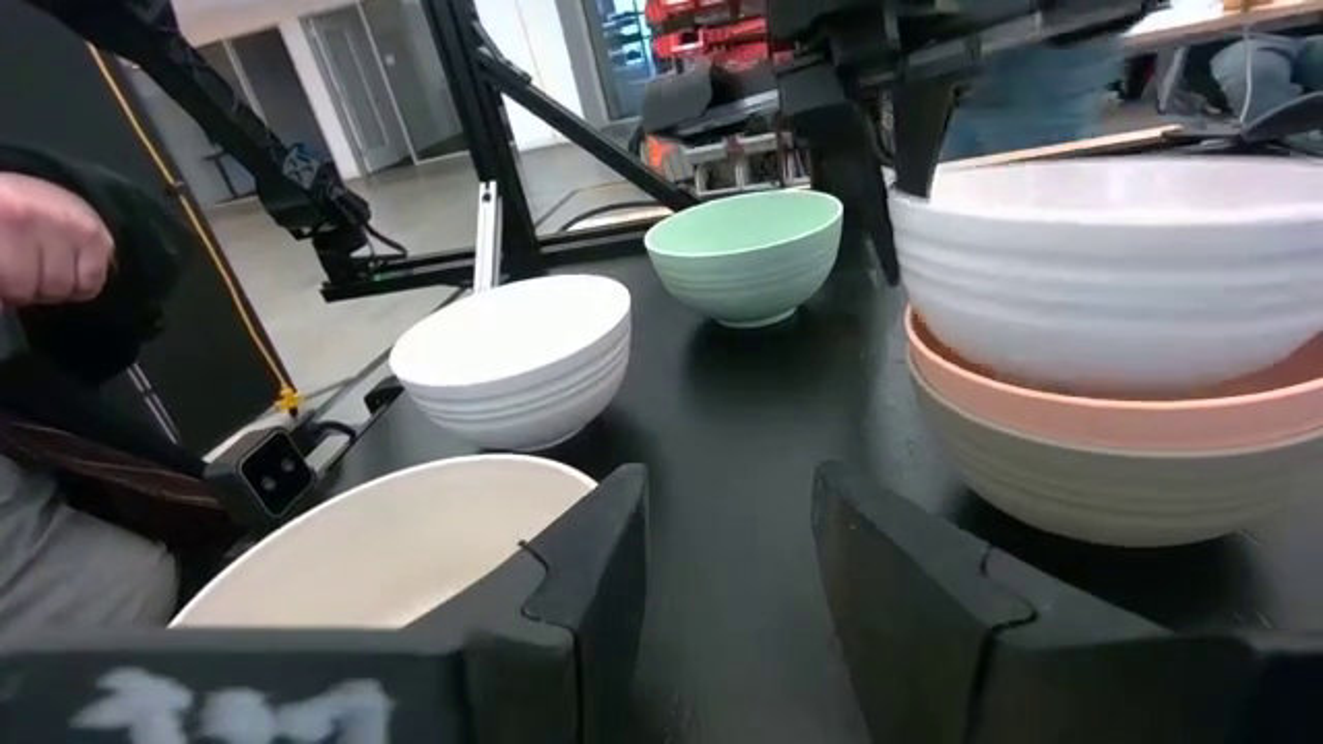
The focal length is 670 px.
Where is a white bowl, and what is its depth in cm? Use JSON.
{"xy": [511, 331], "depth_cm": 47.3}
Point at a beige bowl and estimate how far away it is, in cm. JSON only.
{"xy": [1131, 499], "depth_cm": 20.6}
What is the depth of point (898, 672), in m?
0.076
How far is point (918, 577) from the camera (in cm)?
7.0
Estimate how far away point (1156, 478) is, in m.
0.197
